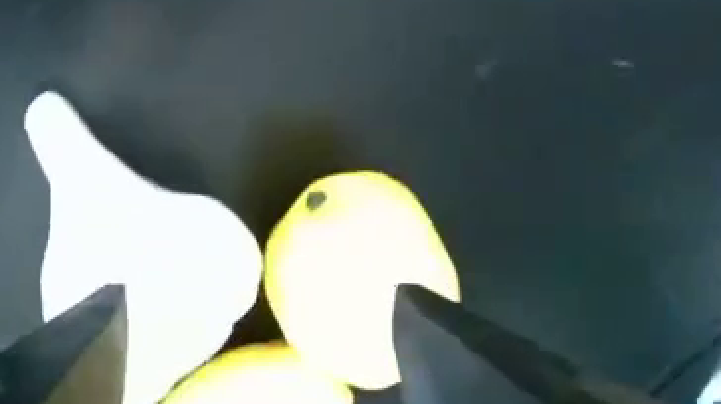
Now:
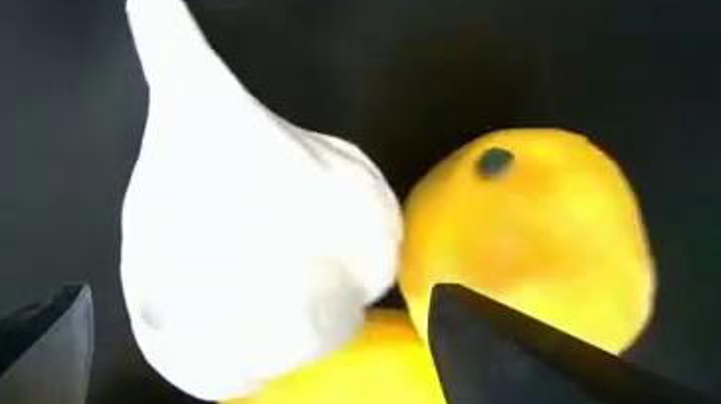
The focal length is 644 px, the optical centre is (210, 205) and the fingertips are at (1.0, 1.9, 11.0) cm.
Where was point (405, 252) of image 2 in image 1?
[266, 278]
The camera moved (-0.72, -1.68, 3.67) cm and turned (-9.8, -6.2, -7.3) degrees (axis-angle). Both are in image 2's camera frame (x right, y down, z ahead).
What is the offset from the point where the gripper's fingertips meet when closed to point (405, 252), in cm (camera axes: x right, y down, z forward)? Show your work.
Match in image 1: (266, 278)
Lens distortion: small
With the camera's turn undone = (266, 278) rotated by (9.8, 6.2, 7.3) degrees = (334, 179)
Parallax in y = 179 - 252 = -73 px
Pixels from centre = 179 - 205 = -26 px
Depth = (focal length · move down - pixels from centre · move ahead) / parallax = (644 · (-1.68) - (-26) · 3.67) / (-73) = (-1081.92 - (-95.42)) / (-73) = -986.5 / (-73) = 13.5 cm
Right of the camera = (x - centre x) · depth / focal length = (405 - 210) · 13.5 / 644 = 4.1 cm
Down from the camera = (y - centre y) · depth / focal length = (252 - 205) · 13.5 / 644 = 1.0 cm
From the fingertips = (right, down, depth) - fingertips = (4.1, 1.0, 13.5) - (1.0, 1.9, 11.0) = (3.1, -0.9, 2.5) cm
Between the fingers? no
